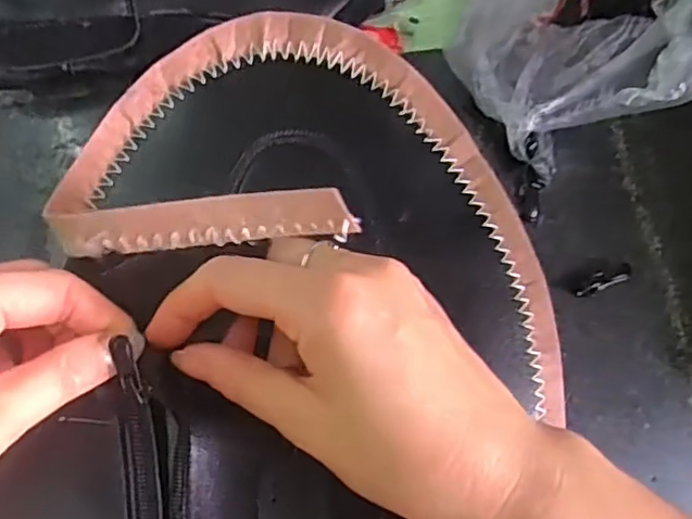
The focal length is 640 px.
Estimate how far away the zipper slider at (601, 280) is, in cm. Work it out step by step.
Endpoints: (570, 292), (631, 266)
Physical size: about 3.0 cm
Size in pixels = sqrt((631 - 570)^2 + (292 - 266)^2) = 66 px
Distance from the camera = focal length * physical size / size in pixels = 640 * 3.0 / 66 = 29.1 cm
